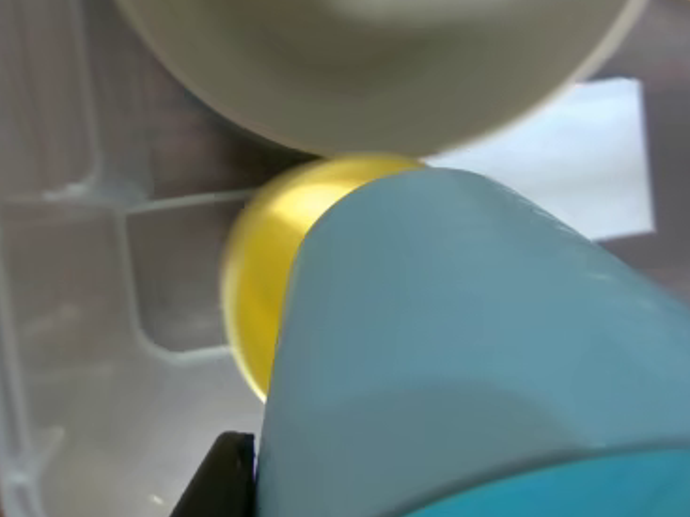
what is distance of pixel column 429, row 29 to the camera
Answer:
238 millimeters.
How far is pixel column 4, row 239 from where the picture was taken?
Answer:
244 millimeters.
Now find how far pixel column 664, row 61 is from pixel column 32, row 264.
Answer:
296 millimeters.
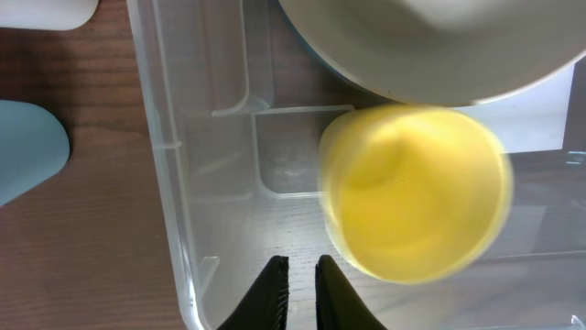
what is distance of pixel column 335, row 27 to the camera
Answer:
171 millimeters.
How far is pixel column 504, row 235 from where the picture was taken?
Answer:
257 millimeters.
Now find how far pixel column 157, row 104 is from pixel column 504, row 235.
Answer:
307 millimeters.
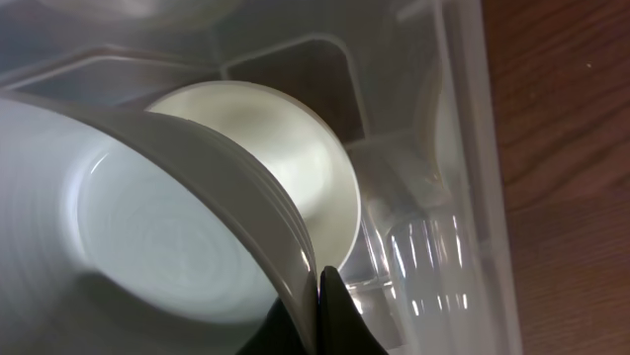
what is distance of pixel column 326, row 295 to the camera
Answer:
73 millimeters.
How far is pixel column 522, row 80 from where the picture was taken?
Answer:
191 millimeters.
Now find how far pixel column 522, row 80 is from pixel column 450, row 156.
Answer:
60 millimeters.
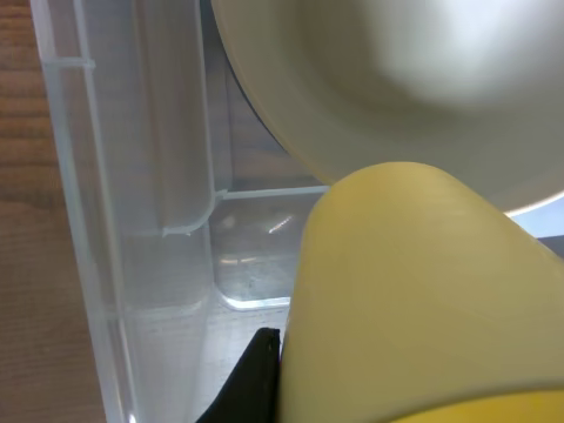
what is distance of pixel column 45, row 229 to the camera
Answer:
204 millimeters.
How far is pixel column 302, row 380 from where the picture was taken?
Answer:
66 millimeters.
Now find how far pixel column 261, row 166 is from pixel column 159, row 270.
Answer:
84 millimeters.
